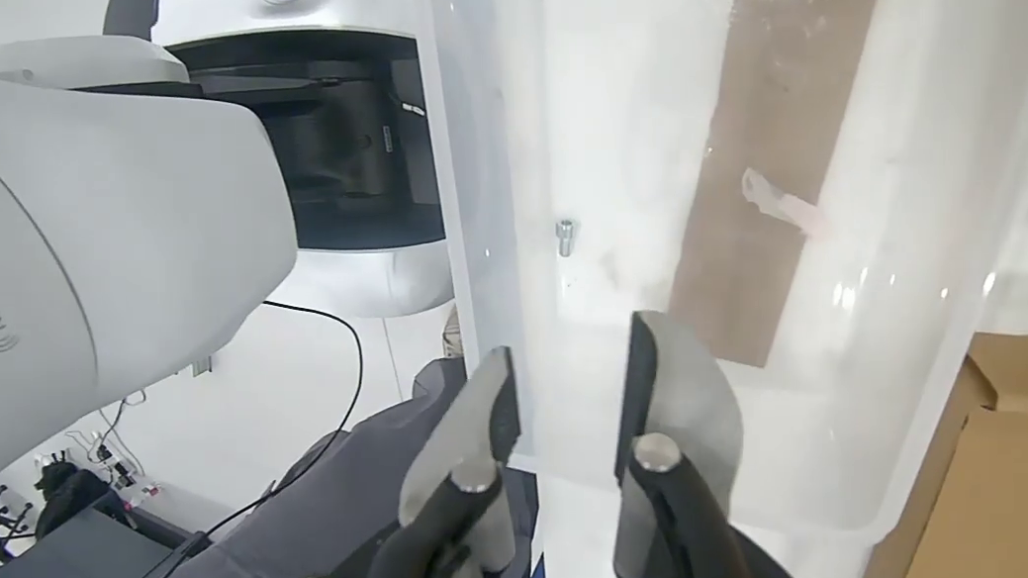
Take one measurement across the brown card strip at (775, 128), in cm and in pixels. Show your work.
True size ≈ 5.7 cm
Edge pixels: (713, 115), (834, 142)
Size in the image = √((834 − 713)² + (142 − 115)²) = 124 px
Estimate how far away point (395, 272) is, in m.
0.751
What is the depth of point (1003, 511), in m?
0.271
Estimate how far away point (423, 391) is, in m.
0.961
